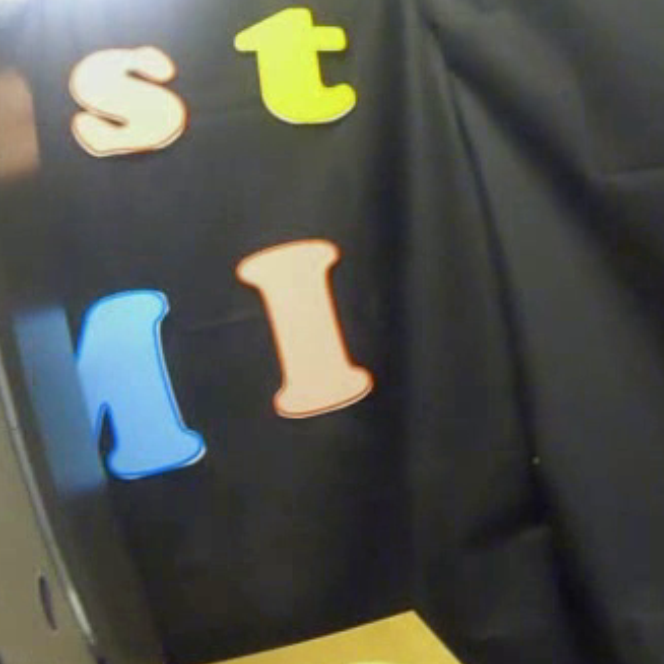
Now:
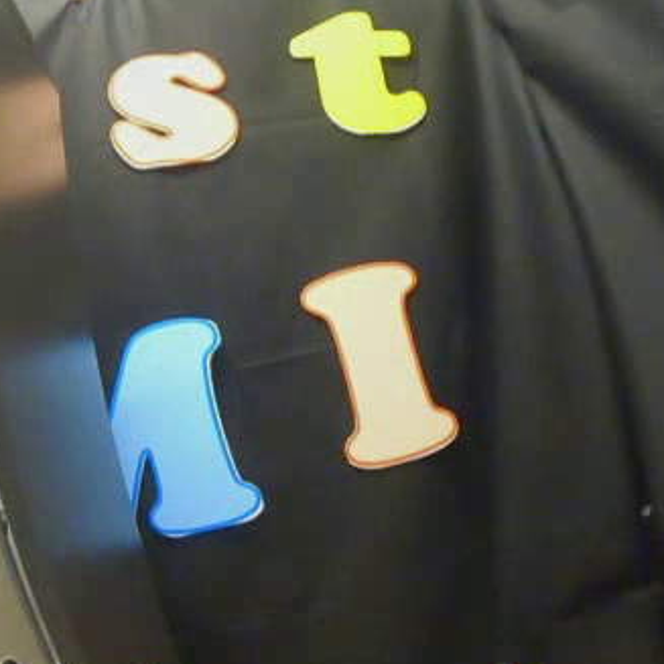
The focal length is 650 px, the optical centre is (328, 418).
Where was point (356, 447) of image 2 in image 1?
[283, 400]
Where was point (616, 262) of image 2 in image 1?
[517, 246]
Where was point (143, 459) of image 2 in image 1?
[102, 412]
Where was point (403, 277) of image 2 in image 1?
[327, 252]
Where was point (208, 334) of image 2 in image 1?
[157, 303]
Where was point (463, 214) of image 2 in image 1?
[384, 196]
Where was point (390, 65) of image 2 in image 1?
[326, 60]
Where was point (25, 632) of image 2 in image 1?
[48, 562]
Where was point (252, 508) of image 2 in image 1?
[195, 453]
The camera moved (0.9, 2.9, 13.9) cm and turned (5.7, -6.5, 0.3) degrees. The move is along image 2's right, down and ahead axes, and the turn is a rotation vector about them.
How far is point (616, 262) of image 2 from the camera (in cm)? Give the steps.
Same point in image 1: (517, 246)
Lens distortion: too large to triangulate
Depth ≈ 81.7 cm
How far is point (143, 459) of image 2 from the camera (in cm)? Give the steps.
Same point in image 1: (102, 412)
Lens distortion: too large to triangulate
Depth ≈ 82.8 cm
